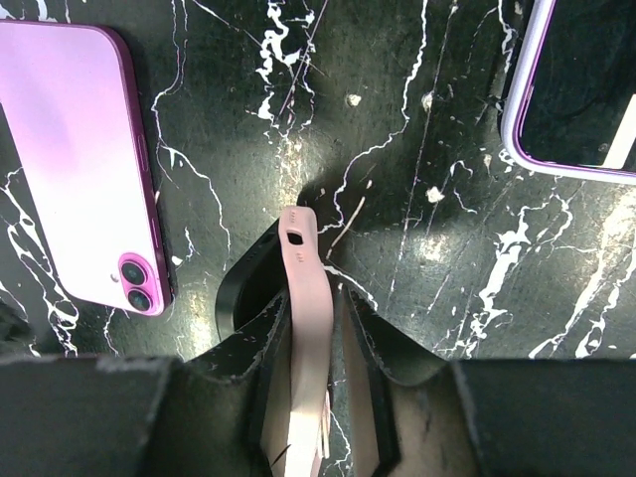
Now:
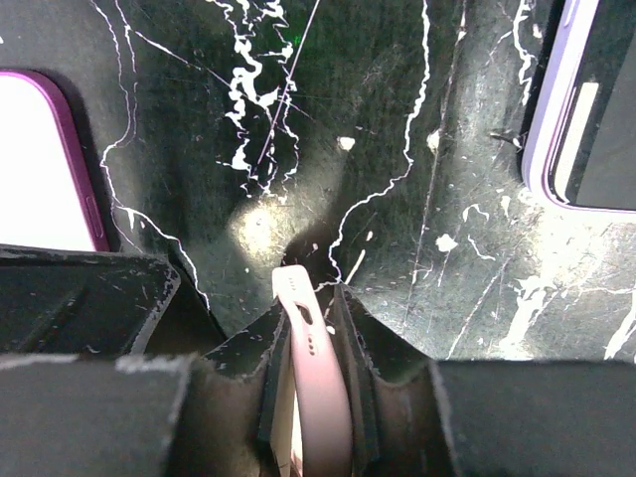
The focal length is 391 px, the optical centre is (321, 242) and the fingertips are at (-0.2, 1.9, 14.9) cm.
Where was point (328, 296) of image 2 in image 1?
[331, 238]
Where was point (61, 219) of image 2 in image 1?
[115, 157]
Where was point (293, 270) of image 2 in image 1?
[300, 209]
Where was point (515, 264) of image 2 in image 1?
[494, 219]
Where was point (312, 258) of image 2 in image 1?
[319, 202]
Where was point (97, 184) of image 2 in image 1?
[148, 125]
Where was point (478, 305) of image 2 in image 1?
[461, 255]
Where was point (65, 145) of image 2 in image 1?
[125, 90]
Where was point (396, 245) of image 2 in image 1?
[391, 194]
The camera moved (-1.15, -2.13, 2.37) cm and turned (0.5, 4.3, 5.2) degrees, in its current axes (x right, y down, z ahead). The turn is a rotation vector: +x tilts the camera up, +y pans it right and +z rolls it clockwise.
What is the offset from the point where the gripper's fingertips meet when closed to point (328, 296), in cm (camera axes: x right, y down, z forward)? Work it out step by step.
In image 1: (331, 238)
Lens distortion: small
Without the rotation = (331, 238) rotated by (-0.5, -4.3, -5.2) degrees = (301, 242)
Parallax in y = 242 − 296 = -54 px
Pixels from centre = 242 − 242 = 0 px
Depth = (focal length × move down − pixels from centre × move ahead) ÷ parallax = (391 × (-2.13) − 0 × 2.37) ÷ (-54) = (-832.83 − 0) ÷ (-54) = -832.83 ÷ (-54) = 15.4 cm
Right of the camera = (x − centre x) × depth ÷ focal length = (328 − 321) × 15.4 ÷ 391 = 0.3 cm
Down from the camera = (y − centre y) × depth ÷ focal length = (296 − 242) × 15.4 ÷ 391 = 2.1 cm
From the fingertips = (right, down, depth) − fingertips = (0.3, 2.1, 15.4) − (-0.2, 1.9, 14.9) = (0.5, 0.2, 0.5) cm
Would the fingertips close on that exact spot? yes
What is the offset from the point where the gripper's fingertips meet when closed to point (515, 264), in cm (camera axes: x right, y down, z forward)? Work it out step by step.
In image 1: (494, 219)
Lens distortion: small
Without the rotation = (494, 219) rotated by (-0.5, -4.3, -5.2) degrees = (457, 209)
Parallax in x = 457 − 515 = -58 px
Pixels from centre = 457 − 321 = 136 px
Depth = (focal length × move right − pixels from centre × move ahead) ÷ parallax = (391 × (-1.15) − 136 × 2.37) ÷ (-58) = (-449.65 − 322.32) ÷ (-58) = -771.97 ÷ (-58) = 13.3 cm
Right of the camera = (x − centre x) × depth ÷ focal length = (515 − 321) × 13.3 ÷ 391 = 6.6 cm
Down from the camera = (y − centre y) × depth ÷ focal length = (264 − 242) × 13.3 ÷ 391 = 0.7 cm
From the fingertips = (right, down, depth) − fingertips = (6.6, 0.7, 13.3) − (-0.2, 1.9, 14.9) = (6.8, -1.2, -1.6) cm
Would the fingertips close on that exact spot? no
